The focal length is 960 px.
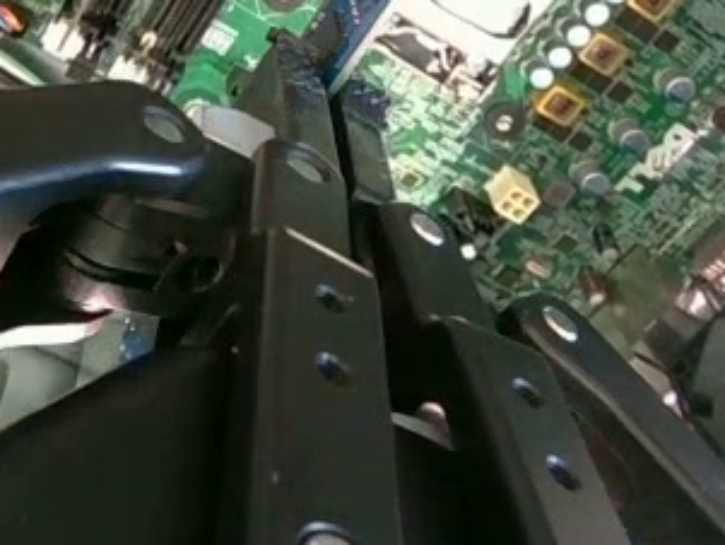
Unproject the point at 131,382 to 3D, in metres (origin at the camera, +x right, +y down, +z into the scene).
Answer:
(-0.020, 0.009, 0.081)

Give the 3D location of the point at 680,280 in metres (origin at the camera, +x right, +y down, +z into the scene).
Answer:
(0.099, 0.002, 0.318)

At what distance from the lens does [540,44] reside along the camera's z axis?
26.3cm

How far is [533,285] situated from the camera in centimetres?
31.6

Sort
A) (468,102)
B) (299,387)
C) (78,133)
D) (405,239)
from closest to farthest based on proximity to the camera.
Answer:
(299,387), (78,133), (405,239), (468,102)

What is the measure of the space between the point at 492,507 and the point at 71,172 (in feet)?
0.169

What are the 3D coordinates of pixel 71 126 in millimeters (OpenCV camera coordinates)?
(-32, -16, 101)

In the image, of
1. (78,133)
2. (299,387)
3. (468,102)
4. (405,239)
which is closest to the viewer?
(299,387)

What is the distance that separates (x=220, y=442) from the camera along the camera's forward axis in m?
0.079

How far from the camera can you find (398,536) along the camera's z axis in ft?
0.235

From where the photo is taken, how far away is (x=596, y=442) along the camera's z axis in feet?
0.373

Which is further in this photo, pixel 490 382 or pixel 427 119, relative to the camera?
pixel 427 119

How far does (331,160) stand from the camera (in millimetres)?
133

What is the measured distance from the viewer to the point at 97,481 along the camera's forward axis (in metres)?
0.070

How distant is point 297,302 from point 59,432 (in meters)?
0.027

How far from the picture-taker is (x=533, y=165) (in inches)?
11.35

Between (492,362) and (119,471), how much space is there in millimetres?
42

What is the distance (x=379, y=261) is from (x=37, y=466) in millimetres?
60

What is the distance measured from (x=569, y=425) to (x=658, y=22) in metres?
0.196

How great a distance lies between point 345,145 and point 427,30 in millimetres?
121

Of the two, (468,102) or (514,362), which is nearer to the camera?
(514,362)

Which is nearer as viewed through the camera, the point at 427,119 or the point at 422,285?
the point at 422,285

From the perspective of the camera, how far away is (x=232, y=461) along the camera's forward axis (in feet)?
0.242
